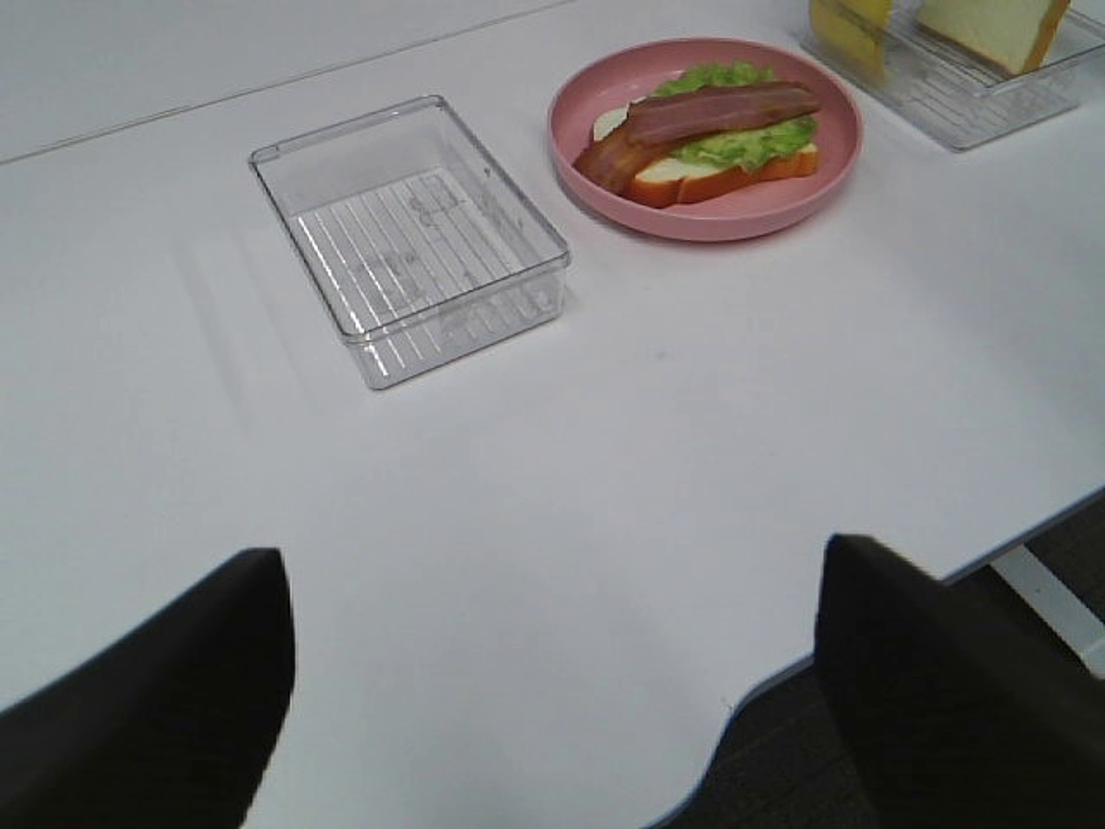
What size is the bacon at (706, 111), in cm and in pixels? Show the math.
Physical span ≈ 13.2 cm
Opposite edges: (625, 125), (812, 94)
Apparent span = √((812 − 625)² + (125 − 94)²) = 190 px
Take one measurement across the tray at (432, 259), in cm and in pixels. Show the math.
Physical span ≈ 13.5 cm
Opposite edges: (314, 281), (508, 179)
Apparent span = √((508 − 314)² + (281 − 179)²) = 219 px
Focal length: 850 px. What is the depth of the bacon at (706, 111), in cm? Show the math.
Depth = focal length × physical span ÷ apparent span = 850 × 13.2 ÷ 190 = 59.1 cm
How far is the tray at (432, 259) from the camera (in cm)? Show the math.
Depth = focal length × physical span ÷ apparent span = 850 × 13.5 ÷ 219 = 52.4 cm
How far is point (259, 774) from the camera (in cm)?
10.9
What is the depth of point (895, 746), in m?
0.099
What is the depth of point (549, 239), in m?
0.484
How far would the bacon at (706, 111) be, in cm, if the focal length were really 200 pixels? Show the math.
Depth = focal length × physical span ÷ apparent span = 200 × 13.2 ÷ 190 = 13.9 cm
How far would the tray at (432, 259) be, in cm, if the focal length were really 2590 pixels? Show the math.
Depth = focal length × physical span ÷ apparent span = 2590 × 13.5 ÷ 219 = 159.7 cm
